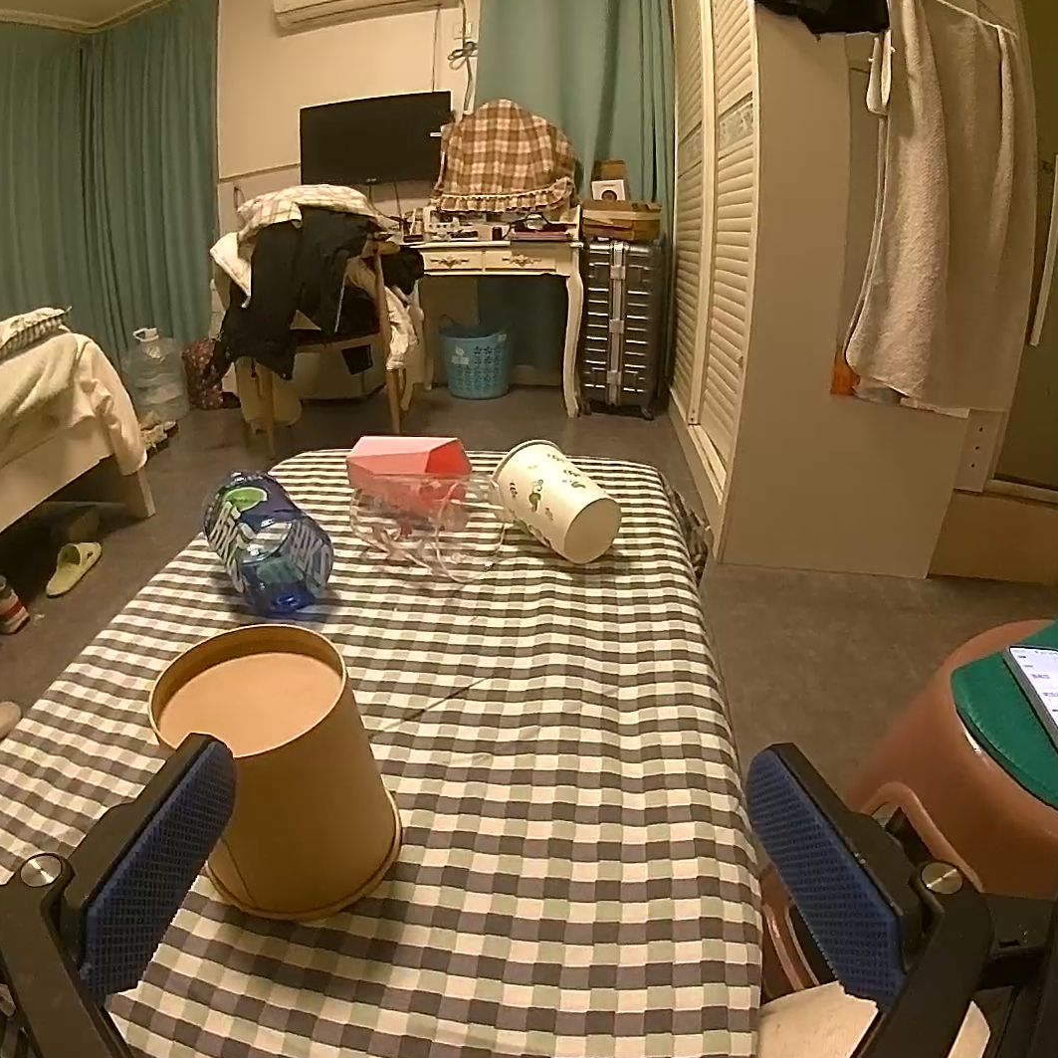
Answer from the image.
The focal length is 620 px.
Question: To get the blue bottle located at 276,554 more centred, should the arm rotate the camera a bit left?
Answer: Yes

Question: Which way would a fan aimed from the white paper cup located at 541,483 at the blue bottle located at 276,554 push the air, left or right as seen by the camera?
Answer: Left

